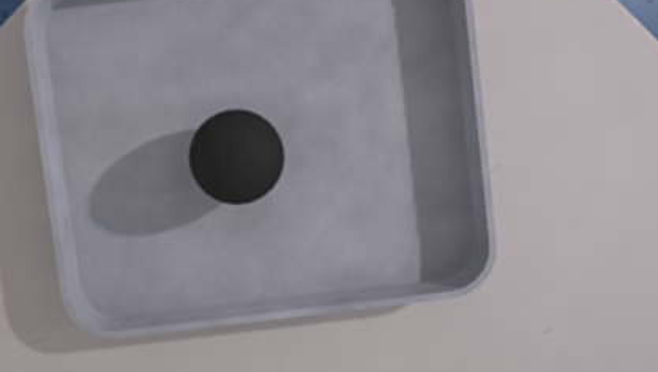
Give me the depth of the tray @ (338, 107). Give it in mm. Number only.
490
So how far away from us is pixel (475, 297) in this picture in mm? Number only.
523
Estimate how far from the lens the ball @ (235, 156) is. Give it in mm. Number only.
420
What's the distance to pixel (450, 13) from the camera position in mm? Number only.
490
How far is pixel (32, 76) from me, looking through this camera in mm? Number only.
432
How far is pixel (633, 81) from me, looking through this camera in mm? Number only.
515
